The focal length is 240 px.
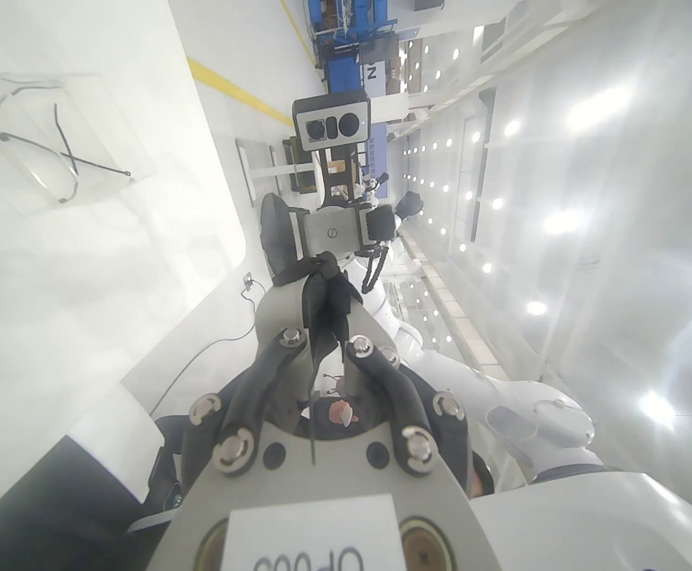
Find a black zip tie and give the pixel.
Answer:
(313, 426)

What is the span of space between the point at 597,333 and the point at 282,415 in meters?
5.10

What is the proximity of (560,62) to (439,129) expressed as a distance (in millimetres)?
2544

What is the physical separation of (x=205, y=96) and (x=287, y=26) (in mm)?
2691

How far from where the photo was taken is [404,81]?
17.916ft

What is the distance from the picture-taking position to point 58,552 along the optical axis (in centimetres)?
40.9

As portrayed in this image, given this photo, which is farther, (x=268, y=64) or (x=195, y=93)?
(x=268, y=64)

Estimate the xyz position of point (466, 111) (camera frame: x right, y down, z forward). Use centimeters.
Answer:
(290.1, -375.0, 524.9)

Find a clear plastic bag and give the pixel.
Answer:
(64, 141)

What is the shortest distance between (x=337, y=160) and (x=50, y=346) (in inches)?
12.56

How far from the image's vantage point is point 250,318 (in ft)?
6.16

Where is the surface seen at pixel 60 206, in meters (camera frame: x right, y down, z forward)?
(-0.259, -0.073, 0.229)

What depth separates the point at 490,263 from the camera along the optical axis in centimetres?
505.2

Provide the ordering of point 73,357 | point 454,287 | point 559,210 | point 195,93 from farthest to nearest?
point 454,287 → point 559,210 → point 195,93 → point 73,357

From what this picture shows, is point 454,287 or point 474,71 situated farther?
point 454,287

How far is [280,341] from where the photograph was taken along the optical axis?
0.09 m

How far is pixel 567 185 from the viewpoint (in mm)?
3599

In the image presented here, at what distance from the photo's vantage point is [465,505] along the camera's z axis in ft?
0.17

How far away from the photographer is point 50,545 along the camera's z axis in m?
0.40
